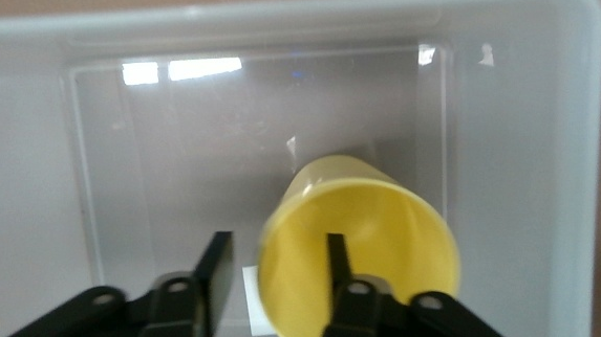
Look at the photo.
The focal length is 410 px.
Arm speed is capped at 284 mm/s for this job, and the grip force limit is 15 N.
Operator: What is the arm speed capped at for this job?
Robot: 284 mm/s
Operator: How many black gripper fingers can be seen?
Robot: Two
Operator: Is the cup at pixel (x=385, y=228) further left than the gripper is? Write 1 for yes and 0 for no.
Robot: 0
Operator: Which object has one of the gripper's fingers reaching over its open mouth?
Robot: The yellow cup
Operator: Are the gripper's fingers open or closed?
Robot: Open
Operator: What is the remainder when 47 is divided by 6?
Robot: 5
